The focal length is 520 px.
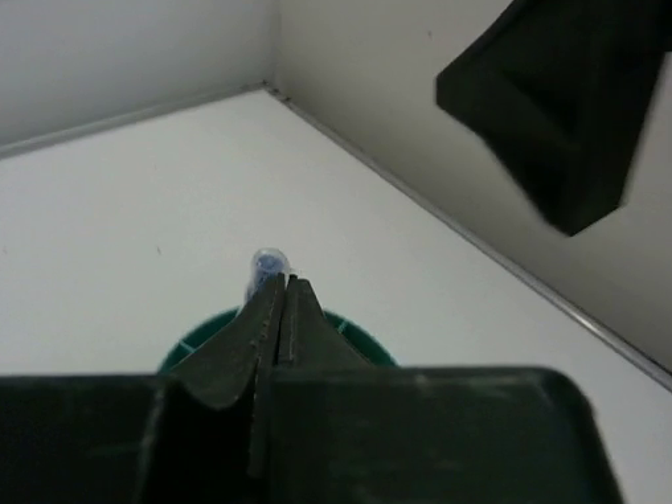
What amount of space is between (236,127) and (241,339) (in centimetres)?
58.5

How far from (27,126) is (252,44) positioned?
329mm

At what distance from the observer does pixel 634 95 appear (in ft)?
0.403

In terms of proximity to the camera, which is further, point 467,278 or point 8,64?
point 8,64

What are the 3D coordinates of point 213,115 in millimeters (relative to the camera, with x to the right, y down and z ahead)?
(-159, -177, 658)

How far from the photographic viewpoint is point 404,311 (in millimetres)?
462

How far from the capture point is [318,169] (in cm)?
60.1

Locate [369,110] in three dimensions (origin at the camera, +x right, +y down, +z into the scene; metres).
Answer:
(0.044, -0.189, 0.686)

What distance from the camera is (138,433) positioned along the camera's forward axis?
0.107ft

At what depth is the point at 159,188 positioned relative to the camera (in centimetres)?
53.5

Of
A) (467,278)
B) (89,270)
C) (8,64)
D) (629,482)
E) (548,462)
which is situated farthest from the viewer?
(8,64)

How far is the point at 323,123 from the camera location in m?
0.767

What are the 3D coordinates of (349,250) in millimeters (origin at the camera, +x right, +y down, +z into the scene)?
(13, -2, 509)

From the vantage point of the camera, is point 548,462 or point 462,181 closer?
point 548,462

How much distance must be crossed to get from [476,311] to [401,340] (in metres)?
0.082

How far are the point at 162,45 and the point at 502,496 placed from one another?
2.385 feet

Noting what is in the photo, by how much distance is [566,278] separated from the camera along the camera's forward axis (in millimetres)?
562

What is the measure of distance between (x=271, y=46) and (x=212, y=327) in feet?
1.926

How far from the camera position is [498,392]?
1.36 inches

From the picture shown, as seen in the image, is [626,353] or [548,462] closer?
[548,462]

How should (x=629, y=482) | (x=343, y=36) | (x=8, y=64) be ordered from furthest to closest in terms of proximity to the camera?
(x=343, y=36) → (x=8, y=64) → (x=629, y=482)

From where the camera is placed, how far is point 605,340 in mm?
474

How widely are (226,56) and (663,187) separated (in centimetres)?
56.6
